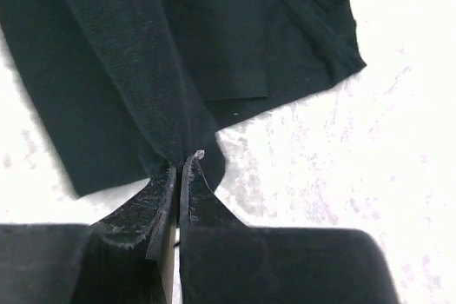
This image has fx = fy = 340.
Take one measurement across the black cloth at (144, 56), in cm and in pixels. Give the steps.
Real span ≈ 29.2 cm
Opposite edges: (12, 56), (360, 56)
Apparent span = 360 - 12 = 348 px
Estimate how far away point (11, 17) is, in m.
0.271
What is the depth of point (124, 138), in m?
0.273
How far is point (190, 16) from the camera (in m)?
0.288
